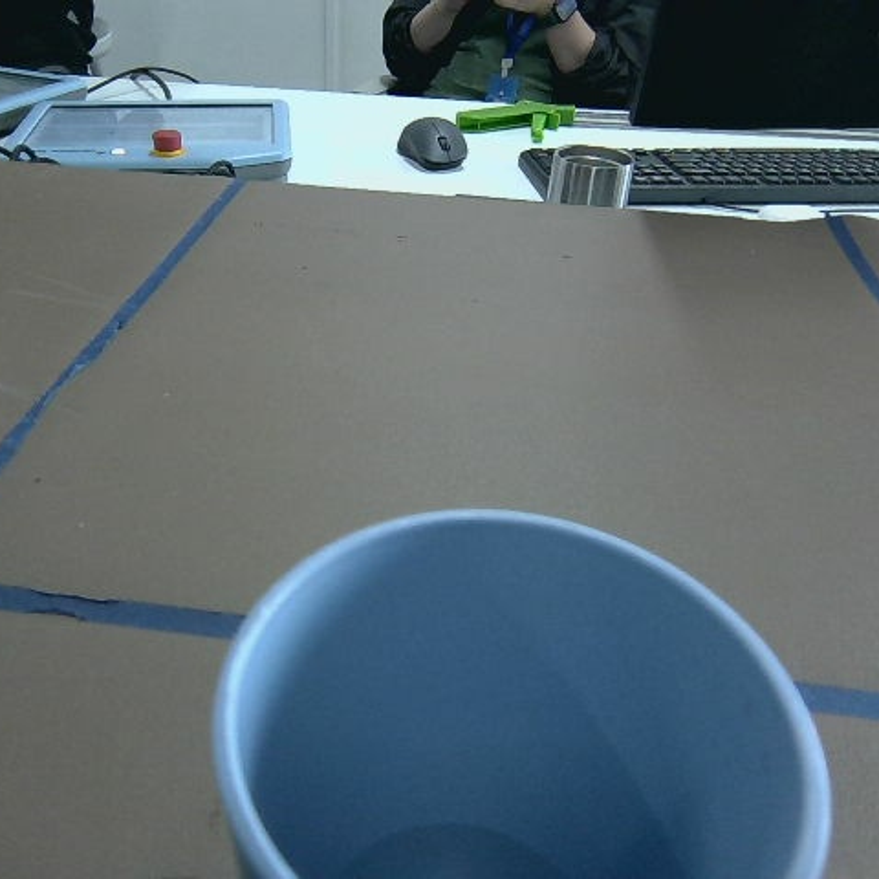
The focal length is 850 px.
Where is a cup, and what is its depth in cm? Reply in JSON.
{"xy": [482, 694], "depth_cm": 16.1}
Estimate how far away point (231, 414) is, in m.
0.358
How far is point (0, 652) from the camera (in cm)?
25.0
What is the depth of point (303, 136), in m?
1.027
